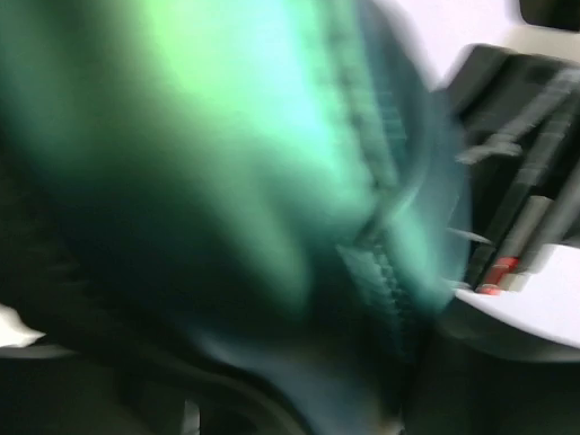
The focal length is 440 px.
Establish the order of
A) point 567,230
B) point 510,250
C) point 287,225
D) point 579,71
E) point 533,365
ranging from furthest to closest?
point 567,230 > point 510,250 > point 579,71 > point 287,225 > point 533,365

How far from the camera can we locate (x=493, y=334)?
0.246 feet

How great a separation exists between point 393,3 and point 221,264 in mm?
564

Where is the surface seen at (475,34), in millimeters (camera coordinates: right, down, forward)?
(220, -218, 512)

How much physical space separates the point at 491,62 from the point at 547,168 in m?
0.051

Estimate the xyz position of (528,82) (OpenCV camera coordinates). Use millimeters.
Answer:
(95, -53, 171)

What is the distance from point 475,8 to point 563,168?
40.8 cm

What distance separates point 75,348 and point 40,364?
14 mm

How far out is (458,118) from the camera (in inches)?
7.27

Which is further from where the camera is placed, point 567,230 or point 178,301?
point 567,230

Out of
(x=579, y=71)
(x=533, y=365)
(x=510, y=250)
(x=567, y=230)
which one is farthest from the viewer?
(x=567, y=230)

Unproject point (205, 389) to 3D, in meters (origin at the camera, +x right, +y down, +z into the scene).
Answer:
(-0.017, 0.034, 0.088)

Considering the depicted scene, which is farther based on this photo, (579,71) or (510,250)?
(510,250)

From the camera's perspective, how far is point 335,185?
7.1cm

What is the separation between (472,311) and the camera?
8.9 cm

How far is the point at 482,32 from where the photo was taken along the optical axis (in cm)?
50.8

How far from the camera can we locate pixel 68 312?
0.070 metres

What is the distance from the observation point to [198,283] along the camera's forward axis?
69 mm

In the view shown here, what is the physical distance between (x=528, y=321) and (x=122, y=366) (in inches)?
23.75

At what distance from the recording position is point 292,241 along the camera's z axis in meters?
0.072

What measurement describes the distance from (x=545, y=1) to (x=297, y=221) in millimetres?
190

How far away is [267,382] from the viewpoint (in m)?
0.086

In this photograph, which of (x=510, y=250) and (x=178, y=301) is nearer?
(x=178, y=301)
